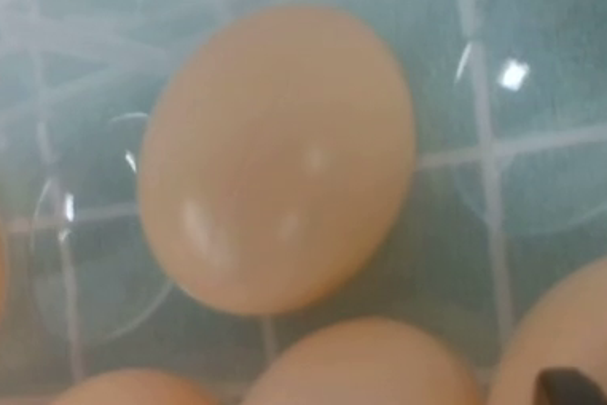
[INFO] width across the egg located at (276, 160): 51 mm
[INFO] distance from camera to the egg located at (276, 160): 146 mm
